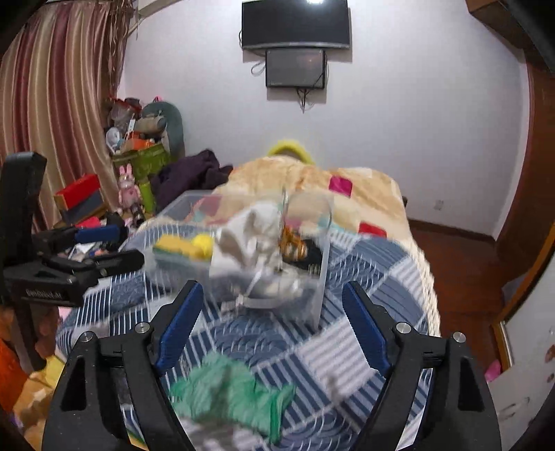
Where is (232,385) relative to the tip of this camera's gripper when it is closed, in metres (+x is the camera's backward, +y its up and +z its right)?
(-0.007, -0.088, -0.032)

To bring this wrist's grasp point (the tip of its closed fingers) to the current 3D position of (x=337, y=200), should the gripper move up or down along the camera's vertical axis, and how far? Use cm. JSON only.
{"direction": "up", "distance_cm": 13.0}

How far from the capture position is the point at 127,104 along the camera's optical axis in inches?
53.55

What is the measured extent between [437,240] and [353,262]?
171.3cm

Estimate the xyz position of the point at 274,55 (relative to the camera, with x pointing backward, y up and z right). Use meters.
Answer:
(-1.066, 1.154, 0.020)

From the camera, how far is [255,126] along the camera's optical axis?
1465mm

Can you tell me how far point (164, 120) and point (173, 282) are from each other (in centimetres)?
168.3

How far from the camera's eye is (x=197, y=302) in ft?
0.339

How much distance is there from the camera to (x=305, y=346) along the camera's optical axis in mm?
195

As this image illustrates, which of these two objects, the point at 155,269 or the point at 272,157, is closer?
the point at 155,269

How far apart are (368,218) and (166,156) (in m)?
1.602

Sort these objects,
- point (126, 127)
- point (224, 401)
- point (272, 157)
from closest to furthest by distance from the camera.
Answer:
1. point (224, 401)
2. point (272, 157)
3. point (126, 127)

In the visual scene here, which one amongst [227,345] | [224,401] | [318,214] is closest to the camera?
[224,401]

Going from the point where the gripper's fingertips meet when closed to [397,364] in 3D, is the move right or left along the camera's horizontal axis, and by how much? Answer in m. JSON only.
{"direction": "right", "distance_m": 0.041}

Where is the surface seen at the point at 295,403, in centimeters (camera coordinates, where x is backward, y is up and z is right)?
(-14.5, -15.5, 2.2)

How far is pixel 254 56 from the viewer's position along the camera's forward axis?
115.0 centimetres

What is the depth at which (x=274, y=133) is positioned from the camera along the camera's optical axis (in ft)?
4.797

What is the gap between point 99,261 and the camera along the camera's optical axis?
0.117 m

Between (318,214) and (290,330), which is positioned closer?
(290,330)

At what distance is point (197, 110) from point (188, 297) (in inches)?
71.07

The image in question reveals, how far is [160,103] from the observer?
1.418 m

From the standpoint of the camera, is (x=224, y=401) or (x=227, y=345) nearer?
(x=224, y=401)

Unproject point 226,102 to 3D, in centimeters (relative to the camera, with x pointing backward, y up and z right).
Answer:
(-139.8, 97.5, -33.9)

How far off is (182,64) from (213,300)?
1.885 meters

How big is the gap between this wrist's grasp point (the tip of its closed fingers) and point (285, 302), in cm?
7.7

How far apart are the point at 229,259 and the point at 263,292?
0.058 meters

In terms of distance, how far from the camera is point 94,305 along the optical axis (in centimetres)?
24.5
